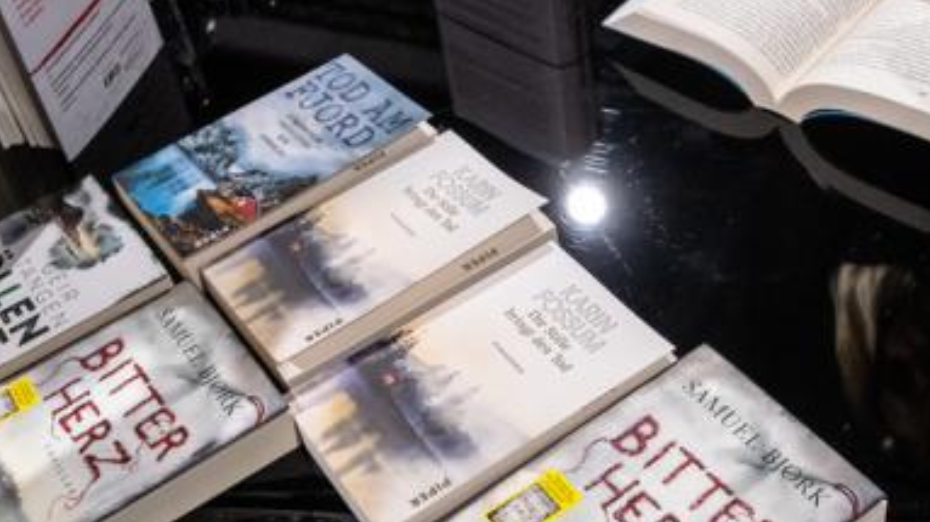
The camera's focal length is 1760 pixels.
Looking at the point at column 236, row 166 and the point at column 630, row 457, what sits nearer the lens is the point at column 630, row 457.
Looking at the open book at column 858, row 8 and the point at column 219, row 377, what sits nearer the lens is the point at column 219, row 377.
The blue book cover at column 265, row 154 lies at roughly 97.5 centimetres from the camera.
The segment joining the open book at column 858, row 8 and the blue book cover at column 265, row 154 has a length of 34.7 centimetres.
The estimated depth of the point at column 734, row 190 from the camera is 94.9 centimetres.
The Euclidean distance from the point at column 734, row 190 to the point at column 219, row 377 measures 29.4 centimetres.
